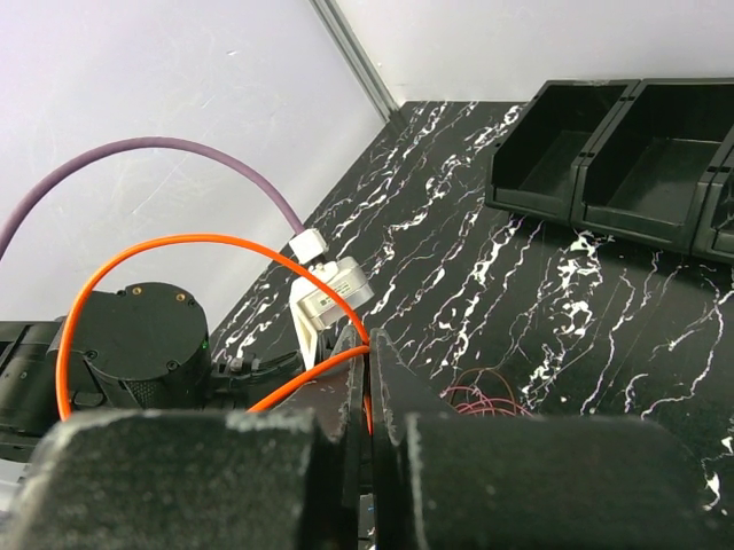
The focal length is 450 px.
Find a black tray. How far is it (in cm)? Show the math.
Position in the image: (536, 160)
Endpoints: (517, 211), (582, 81)
Apparent size = √((582 - 517)² + (211 - 81)²) = 145 px
True size ≈ 18.1 cm
Distance from the camera = focal length × true size / apparent size = 450 × 18.1 / 145 = 56.2 cm
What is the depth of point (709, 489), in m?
0.031
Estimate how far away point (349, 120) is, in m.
0.917
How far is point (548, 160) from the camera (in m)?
0.607
